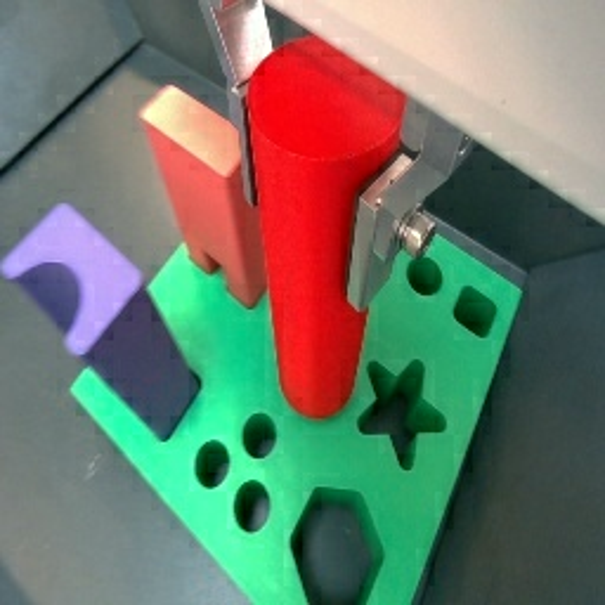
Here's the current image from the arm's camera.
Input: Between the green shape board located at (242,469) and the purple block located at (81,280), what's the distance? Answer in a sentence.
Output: It comes to 4.8 inches.
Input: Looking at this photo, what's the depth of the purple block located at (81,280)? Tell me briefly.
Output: Around 6.3 inches.
